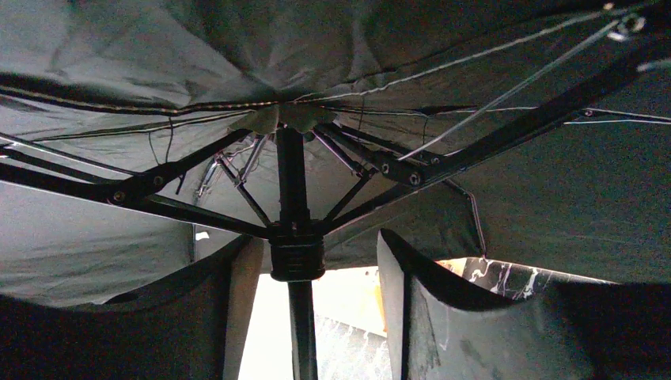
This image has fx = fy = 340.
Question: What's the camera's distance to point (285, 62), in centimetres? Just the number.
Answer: 9.6

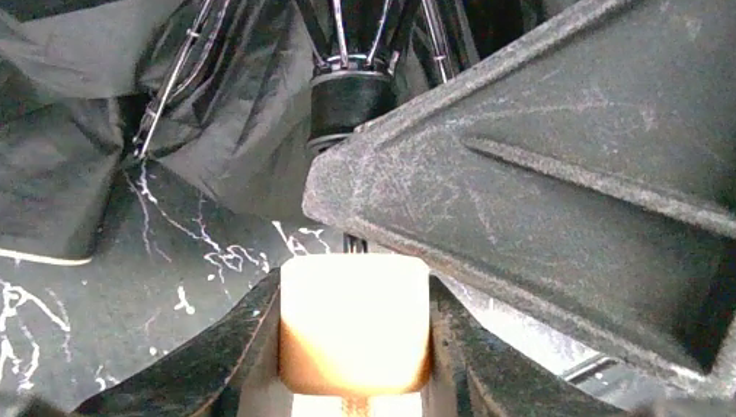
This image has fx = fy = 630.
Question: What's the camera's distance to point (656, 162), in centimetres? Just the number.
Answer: 9.4

